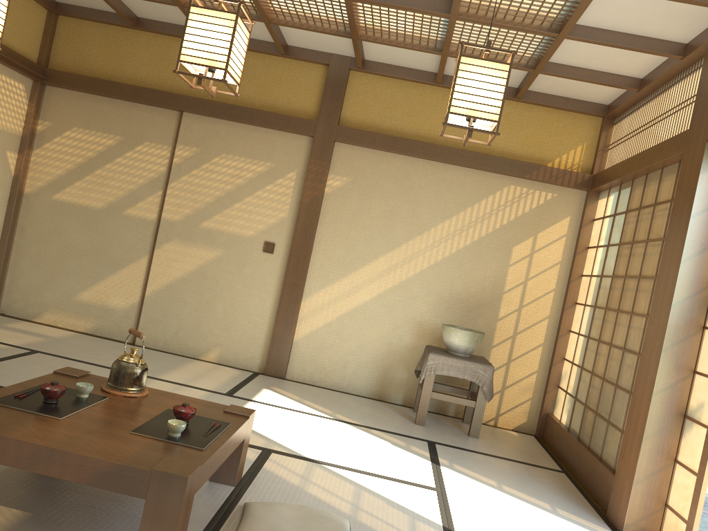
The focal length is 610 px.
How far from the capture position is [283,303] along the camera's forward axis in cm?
558

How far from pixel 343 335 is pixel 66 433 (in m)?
3.49

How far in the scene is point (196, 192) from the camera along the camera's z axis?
5731mm

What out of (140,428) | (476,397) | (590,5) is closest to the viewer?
(140,428)

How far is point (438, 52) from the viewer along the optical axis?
4771mm

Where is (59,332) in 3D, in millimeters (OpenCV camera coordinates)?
(-2670, 604, 5553)

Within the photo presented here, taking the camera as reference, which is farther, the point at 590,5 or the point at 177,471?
the point at 590,5

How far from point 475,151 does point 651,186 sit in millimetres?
1686

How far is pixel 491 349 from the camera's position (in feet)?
18.1

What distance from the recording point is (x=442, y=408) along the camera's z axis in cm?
555

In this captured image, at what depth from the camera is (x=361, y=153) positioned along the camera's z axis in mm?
5622

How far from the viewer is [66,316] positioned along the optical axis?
5.83 metres

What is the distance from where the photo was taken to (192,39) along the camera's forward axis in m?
2.61

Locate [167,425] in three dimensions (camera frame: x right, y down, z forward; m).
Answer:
(-0.74, 0.64, 2.45)

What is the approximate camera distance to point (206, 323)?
5714 millimetres

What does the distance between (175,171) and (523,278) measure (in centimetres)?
335

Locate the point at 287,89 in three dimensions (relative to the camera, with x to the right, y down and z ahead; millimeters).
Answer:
(-617, -1628, 5673)

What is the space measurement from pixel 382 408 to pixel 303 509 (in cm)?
259

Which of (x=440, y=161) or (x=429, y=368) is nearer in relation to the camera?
(x=429, y=368)

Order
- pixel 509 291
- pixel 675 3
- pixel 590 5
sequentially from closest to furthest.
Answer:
pixel 675 3 < pixel 590 5 < pixel 509 291

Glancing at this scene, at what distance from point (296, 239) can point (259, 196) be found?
548 mm

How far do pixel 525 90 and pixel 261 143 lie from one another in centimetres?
239

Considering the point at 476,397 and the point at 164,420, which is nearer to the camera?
the point at 164,420
